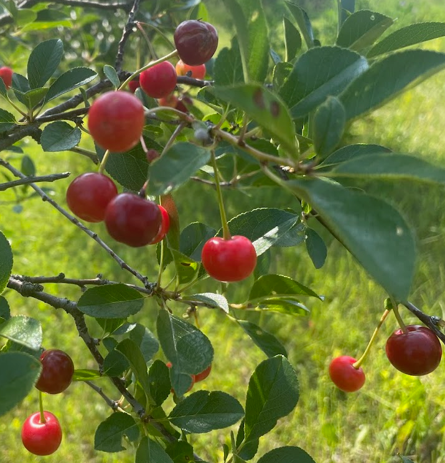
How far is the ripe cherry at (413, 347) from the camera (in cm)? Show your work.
Endpoints: (385, 349), (442, 349)
True size ~ 2.3 cm
Size in pixels = 442 - 385 = 57 px
Focal length ~ 890 px
Distance from the camera = focal length * true size / size in pixels = 890 * 2.3 / 57 = 35.9 cm
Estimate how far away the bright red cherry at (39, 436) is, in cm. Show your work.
Endpoints: (44, 411), (44, 456)
True size ~ 2.0 cm
Size in pixels = 456 - 411 = 45 px
Distance from the camera = focal length * true size / size in pixels = 890 * 2.0 / 45 = 39.6 cm
